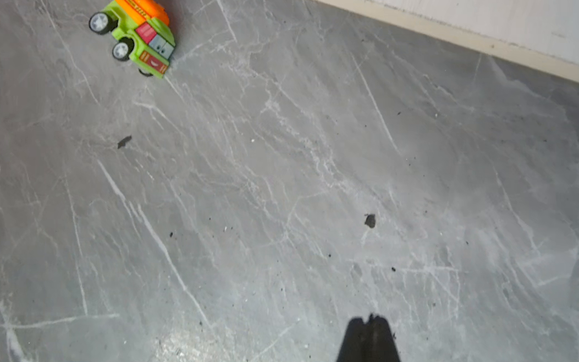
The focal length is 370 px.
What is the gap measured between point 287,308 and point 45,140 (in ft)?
0.63

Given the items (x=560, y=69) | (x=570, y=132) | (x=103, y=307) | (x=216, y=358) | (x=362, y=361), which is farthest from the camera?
(x=103, y=307)

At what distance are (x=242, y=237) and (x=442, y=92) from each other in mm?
147

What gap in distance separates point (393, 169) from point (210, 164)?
11.5cm

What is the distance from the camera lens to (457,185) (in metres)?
0.20

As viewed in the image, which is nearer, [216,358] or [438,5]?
[438,5]

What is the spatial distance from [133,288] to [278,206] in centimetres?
9.9

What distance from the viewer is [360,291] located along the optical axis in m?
0.22

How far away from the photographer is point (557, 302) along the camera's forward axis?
18.7cm

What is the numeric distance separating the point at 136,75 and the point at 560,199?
27.6 centimetres

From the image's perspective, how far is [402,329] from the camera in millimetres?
211

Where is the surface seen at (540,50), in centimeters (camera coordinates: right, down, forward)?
(10.7, -5.1, 13.5)

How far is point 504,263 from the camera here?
0.20m

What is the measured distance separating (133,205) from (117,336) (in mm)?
72

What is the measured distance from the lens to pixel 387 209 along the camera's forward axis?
0.22 m

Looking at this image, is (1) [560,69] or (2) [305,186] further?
(2) [305,186]

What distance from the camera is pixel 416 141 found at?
0.21 meters

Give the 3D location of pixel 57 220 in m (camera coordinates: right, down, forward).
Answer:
(-0.142, 0.020, 0.278)

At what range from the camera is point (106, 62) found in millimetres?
275

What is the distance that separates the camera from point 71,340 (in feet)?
0.89

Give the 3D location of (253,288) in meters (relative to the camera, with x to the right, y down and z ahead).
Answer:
(-0.018, 0.057, 0.238)

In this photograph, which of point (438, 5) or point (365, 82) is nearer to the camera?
point (438, 5)

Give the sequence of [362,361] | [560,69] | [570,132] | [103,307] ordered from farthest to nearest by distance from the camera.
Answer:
1. [103,307]
2. [570,132]
3. [560,69]
4. [362,361]
